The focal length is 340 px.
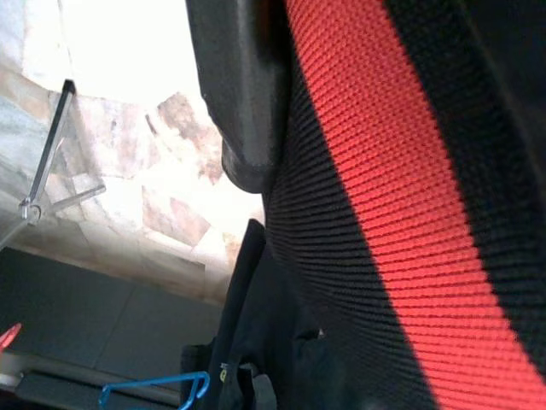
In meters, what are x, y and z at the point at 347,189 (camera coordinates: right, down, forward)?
(0.014, -0.004, 0.062)

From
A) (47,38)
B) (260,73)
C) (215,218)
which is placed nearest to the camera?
(260,73)

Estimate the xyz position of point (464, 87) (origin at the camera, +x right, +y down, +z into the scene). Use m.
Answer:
(0.036, -0.023, 0.063)

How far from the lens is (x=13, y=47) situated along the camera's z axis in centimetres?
89.5

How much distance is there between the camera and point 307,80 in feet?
0.197

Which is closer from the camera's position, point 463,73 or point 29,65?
point 463,73

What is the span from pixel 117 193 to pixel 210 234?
1.236ft

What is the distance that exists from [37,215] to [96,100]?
0.361 m

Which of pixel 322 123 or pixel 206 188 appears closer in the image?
pixel 322 123

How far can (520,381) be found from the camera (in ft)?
0.194

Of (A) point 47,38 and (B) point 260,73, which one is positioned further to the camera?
(A) point 47,38

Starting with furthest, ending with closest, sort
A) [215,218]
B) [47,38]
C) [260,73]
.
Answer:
[215,218] → [47,38] → [260,73]

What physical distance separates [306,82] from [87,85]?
42.32 inches

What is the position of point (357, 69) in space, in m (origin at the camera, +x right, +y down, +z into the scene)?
(0.016, -0.026, 0.064)

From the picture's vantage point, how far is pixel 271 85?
62 millimetres

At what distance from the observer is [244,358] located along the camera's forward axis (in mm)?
678

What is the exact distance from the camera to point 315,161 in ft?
0.207

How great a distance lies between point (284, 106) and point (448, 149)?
0.107ft

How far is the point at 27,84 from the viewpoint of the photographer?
3.175 ft

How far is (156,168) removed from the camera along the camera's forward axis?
44.32 inches

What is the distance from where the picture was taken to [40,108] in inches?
40.29
